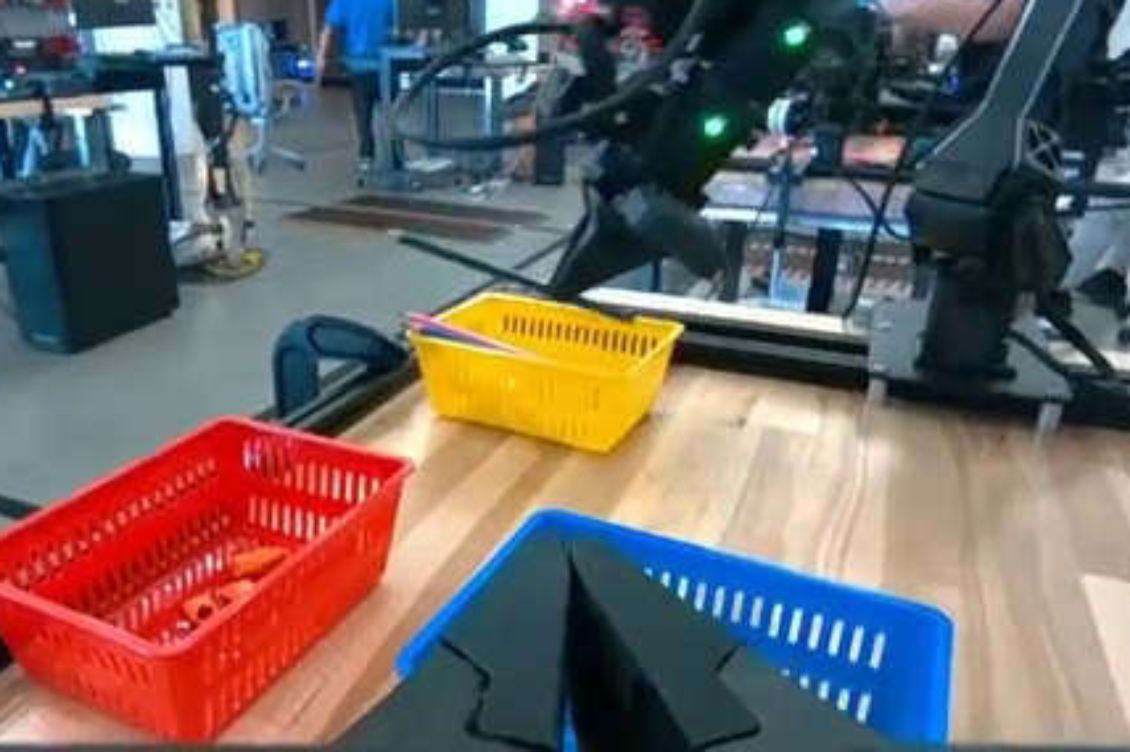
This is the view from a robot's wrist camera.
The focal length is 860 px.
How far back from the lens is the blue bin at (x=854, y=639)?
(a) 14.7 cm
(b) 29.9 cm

b

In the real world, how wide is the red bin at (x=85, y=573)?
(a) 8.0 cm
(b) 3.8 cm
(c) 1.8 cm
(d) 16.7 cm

d

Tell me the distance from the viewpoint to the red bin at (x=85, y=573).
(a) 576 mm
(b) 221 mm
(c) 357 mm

c

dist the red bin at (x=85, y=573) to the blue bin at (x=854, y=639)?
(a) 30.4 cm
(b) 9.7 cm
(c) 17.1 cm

a

